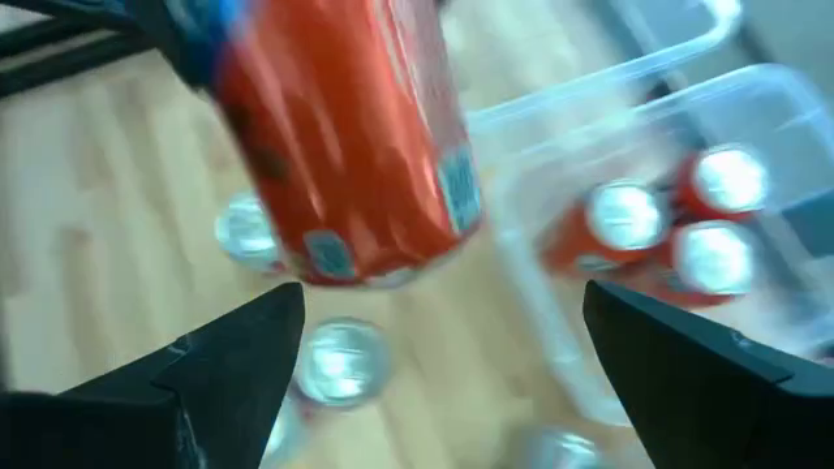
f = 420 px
Relative to the hand, does the red soda can at pixel column 705, row 255 fall on the left or right?
A. right B. left
A. right
Align with the silver can at pixel column 250, row 245: left or right?
A. left B. right
A. left
How much more forward travel do the fingers need to be level with the silver can at pixel column 250, row 245?
A. 91 millimetres B. 192 millimetres
B. 192 millimetres
What's the forward offset of the red soda can at pixel column 705, row 255 from the fingertips along the tool axis?
A. 350 millimetres B. 191 millimetres
B. 191 millimetres
